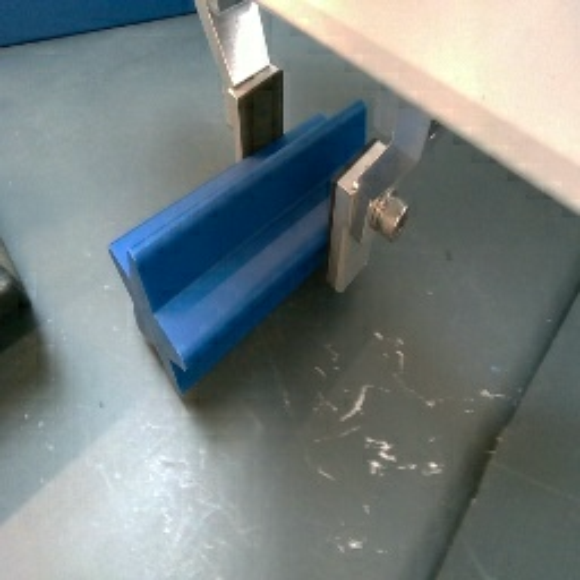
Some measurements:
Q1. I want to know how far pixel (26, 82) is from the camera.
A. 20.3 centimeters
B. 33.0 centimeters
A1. A

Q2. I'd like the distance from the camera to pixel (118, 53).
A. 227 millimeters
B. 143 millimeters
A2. A

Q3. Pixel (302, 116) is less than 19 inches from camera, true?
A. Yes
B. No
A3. A

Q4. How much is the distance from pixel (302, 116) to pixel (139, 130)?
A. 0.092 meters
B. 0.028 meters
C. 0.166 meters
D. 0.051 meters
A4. A

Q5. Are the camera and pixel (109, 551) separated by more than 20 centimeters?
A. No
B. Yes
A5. A

